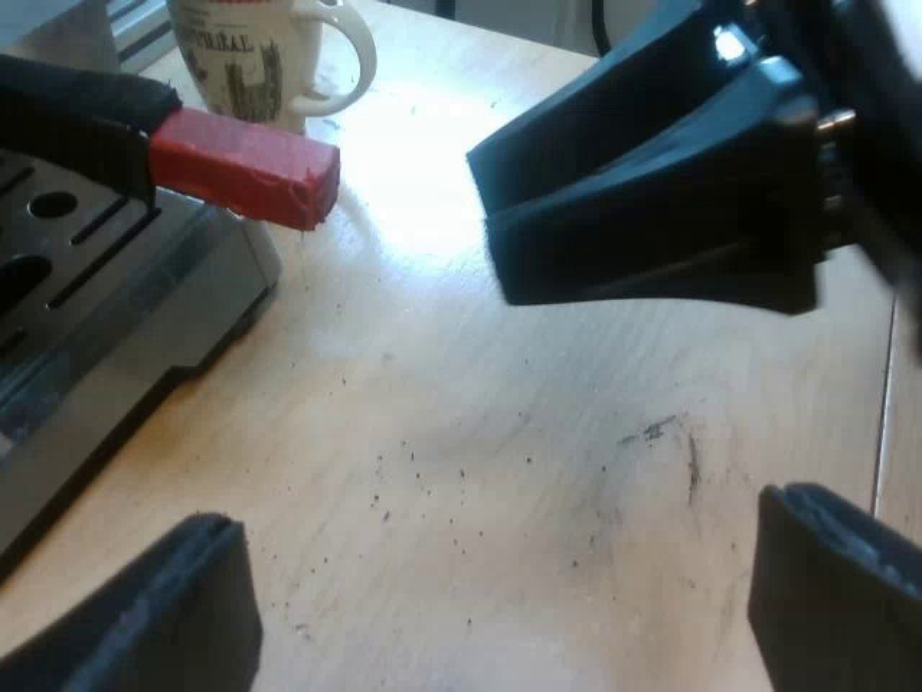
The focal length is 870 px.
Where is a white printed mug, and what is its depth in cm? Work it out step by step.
Pixel: (265, 58)
Opposite edges: (188, 67), (375, 67)
Size in pixels = 375 − 188 = 187 px
Actual size ≈ 9.3 cm
Depth = focal length × actual size / size in pixels = 870 × 9.3 / 187 = 43.3 cm
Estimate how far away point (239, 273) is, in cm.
38.3
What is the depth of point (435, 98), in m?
0.55
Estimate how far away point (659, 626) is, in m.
0.30
